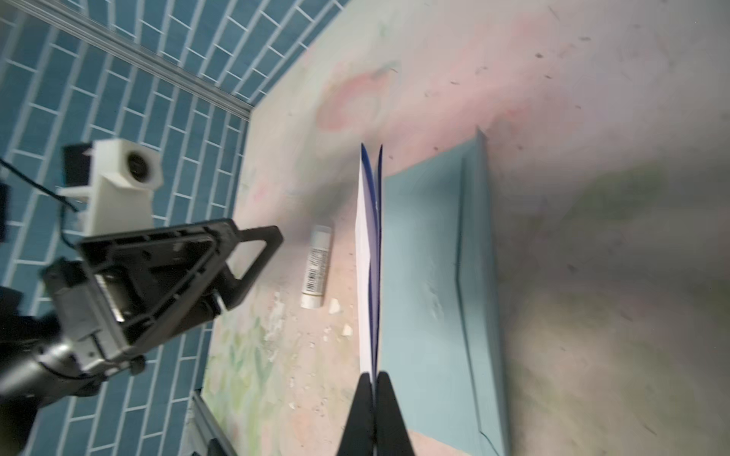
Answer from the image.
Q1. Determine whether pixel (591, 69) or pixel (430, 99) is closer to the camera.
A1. pixel (591, 69)

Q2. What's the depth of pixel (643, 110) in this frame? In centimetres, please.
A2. 14.5

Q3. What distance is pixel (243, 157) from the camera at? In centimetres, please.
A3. 70.7

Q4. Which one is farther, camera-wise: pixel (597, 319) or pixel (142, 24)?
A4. pixel (142, 24)

